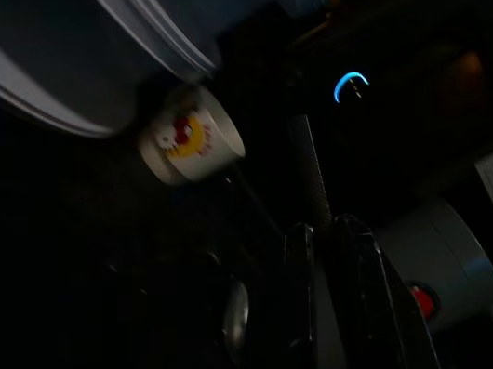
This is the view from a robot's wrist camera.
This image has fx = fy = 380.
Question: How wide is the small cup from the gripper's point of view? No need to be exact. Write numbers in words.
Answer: Ten centimetres

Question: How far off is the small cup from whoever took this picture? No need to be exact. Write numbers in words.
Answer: Thirty-six centimetres

